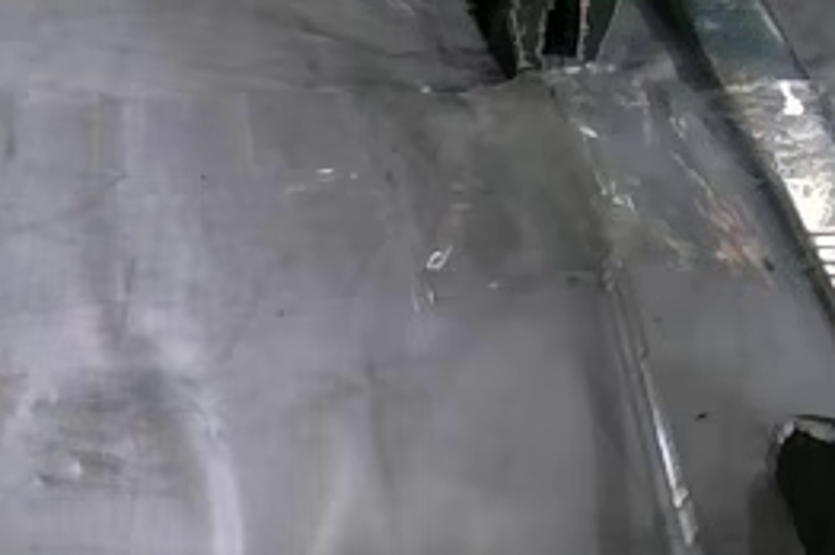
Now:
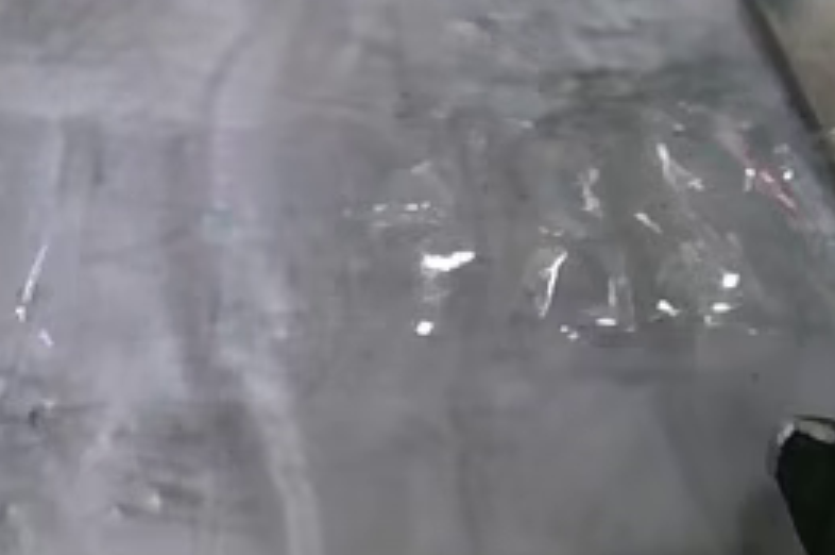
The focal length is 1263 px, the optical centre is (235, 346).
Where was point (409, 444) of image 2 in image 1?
[325, 402]
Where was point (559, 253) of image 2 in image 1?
[467, 210]
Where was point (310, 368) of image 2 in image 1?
[226, 331]
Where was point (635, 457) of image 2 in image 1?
[543, 407]
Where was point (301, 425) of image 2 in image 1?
[218, 387]
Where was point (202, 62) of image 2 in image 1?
[111, 32]
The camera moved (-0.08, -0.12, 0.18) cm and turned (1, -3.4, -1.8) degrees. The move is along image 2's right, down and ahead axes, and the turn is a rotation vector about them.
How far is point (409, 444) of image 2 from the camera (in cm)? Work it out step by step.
Same point in image 1: (325, 402)
Lens distortion: small
Without the rotation = (325, 402) rotated by (-1, 3.4, 1.8) degrees = (399, 429)
Disparity in y = 429 - 444 = -15 px
Pixels from centre = 429 - 346 = 83 px
Depth = (focal length * move down - pixels from centre * move ahead) / disparity = (1263 * (-0.12) - 83 * 0.18) / (-15) = (-151.56 - 14.94) / (-15) = -166.5 / (-15) = 11.1 cm
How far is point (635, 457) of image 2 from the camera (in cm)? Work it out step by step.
Same point in image 1: (543, 407)
Lens distortion: small
Without the rotation = (543, 407) rotated by (-1, 3.4, 1.8) degrees = (622, 441)
Disparity in y = 441 - 457 = -16 px
Pixels from centre = 441 - 346 = 95 px
Depth = (focal length * move down - pixels from centre * move ahead) / disparity = (1263 * (-0.12) - 95 * 0.18) / (-16) = (-151.56 - 17.1) / (-16) = -168.66 / (-16) = 10.5 cm
